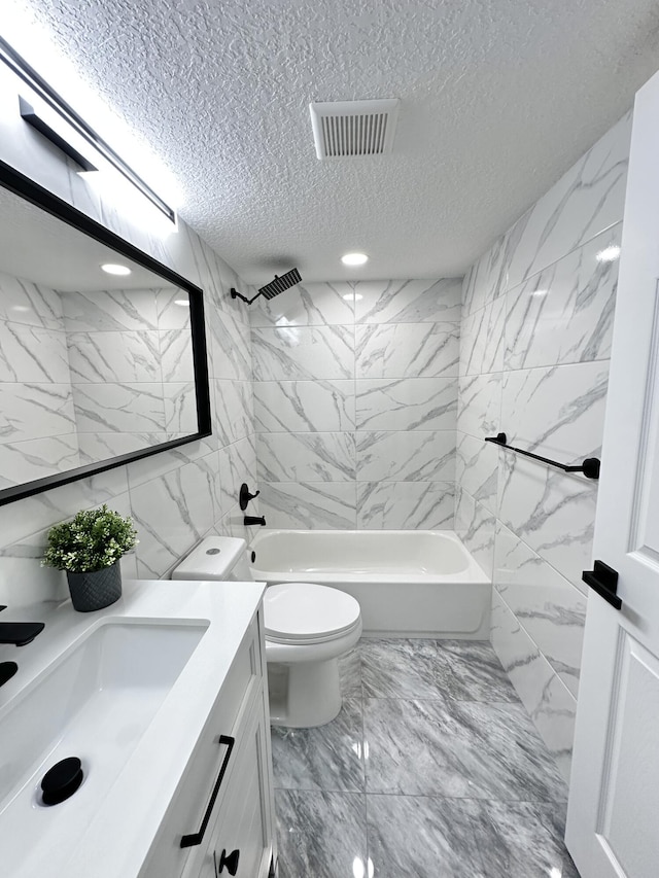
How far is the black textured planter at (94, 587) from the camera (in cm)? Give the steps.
Edge pixels: (69, 593), (122, 582)
Actual span ≈ 13.5 cm
Span in the image = sqrt((122 - 69)^2 + (593 - 582)^2) = 54 px
Focal length ≈ 380 px
Distance = focal length * actual span / span in the image = 380 * 13.5 / 54 = 95.0 cm
